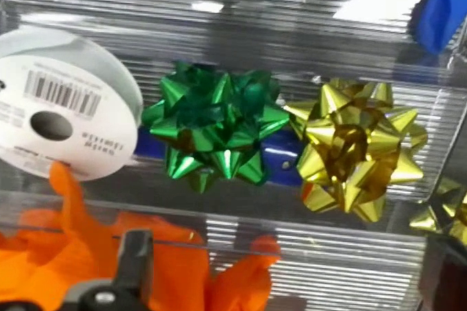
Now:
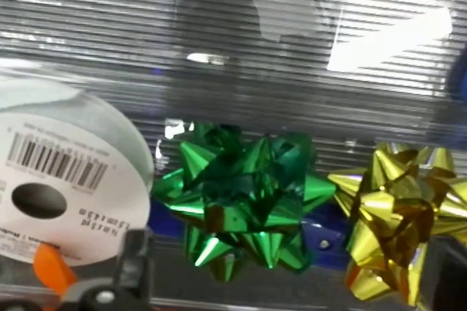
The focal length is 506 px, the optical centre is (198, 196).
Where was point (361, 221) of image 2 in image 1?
[310, 144]
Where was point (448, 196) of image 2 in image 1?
[379, 123]
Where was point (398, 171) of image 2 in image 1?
[341, 102]
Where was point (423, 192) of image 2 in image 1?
[362, 119]
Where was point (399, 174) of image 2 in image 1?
[341, 105]
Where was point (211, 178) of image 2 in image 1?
[186, 108]
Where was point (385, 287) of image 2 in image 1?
[332, 200]
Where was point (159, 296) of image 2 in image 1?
[149, 205]
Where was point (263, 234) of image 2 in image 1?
[226, 153]
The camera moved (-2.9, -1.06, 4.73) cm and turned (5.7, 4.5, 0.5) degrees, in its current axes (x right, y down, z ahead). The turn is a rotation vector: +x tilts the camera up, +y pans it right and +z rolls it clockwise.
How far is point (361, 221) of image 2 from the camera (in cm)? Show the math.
Match in image 1: (310, 144)
Lens distortion: small
Without the rotation = (310, 144) rotated by (-5.7, -4.5, -0.5) degrees = (268, 194)
Parallax in x = 268 − 361 = -93 px
Pixels from centre = 268 − 198 = 70 px
Depth = (focal length × move right − pixels from centre × move ahead) ÷ parallax = (506 × (-2.9) − 70 × 4.73) ÷ (-93) = (-1467.4 − 331.1) ÷ (-93) = -1798.5 ÷ (-93) = 19.3 cm
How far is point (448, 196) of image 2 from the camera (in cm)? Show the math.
Match in image 1: (379, 123)
Lens distortion: small
Without the rotation = (379, 123) rotated by (-5.7, -4.5, -0.5) degrees = (333, 174)
Parallax in x = 333 − 448 = -115 px
Pixels from centre = 333 − 198 = 135 px
Depth = (focal length × move right − pixels from centre × move ahead) ÷ parallax = (506 × (-2.9) − 135 × 4.73) ÷ (-115) = (-1467.4 − 638.55) ÷ (-115) = -2105.95 ÷ (-115) = 18.3 cm
